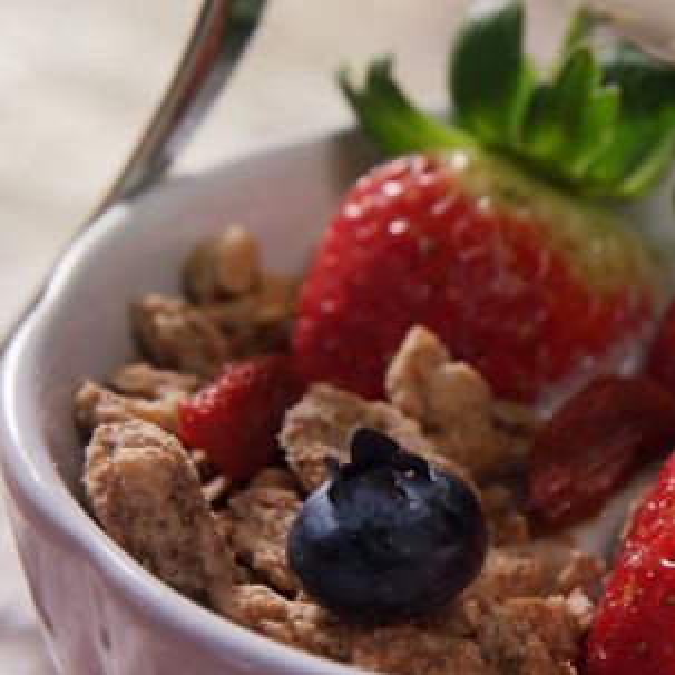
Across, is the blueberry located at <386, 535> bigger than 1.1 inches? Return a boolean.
false

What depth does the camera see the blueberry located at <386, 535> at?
10 inches

